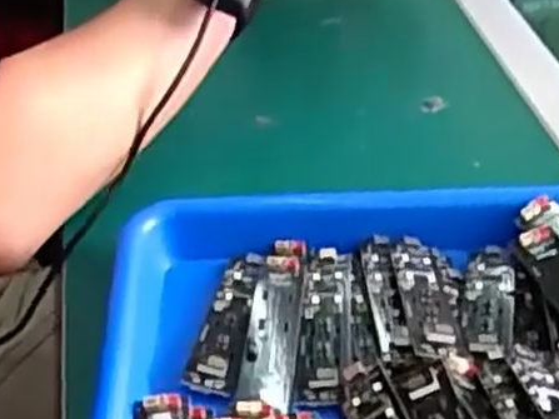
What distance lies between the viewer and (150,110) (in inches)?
19.98

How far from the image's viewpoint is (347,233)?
485mm

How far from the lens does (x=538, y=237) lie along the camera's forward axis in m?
0.464

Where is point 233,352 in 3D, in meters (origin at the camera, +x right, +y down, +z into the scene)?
(-0.021, 0.065, 0.433)

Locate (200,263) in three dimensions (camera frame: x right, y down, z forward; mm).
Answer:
(-41, 28, 486)

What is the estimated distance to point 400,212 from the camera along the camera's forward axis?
1.593ft

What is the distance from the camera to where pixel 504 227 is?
48.6 centimetres

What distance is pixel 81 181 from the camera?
50.5cm

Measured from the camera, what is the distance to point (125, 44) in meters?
0.506

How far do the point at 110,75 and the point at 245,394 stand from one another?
0.623ft

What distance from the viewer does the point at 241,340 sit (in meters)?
0.438

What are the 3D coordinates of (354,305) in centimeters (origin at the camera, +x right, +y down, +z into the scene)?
(3.6, 4.6, 45.3)

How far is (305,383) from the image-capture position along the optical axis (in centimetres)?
41.6
